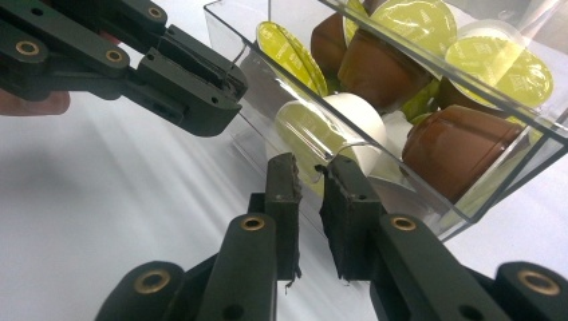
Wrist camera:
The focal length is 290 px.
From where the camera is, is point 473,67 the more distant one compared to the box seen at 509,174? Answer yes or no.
Yes
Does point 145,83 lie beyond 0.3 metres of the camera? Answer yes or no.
No
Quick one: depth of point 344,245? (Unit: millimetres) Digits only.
74
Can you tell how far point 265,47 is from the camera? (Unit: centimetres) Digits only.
12.9
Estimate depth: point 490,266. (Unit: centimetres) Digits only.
17.7
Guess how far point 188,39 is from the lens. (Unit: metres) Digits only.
0.123
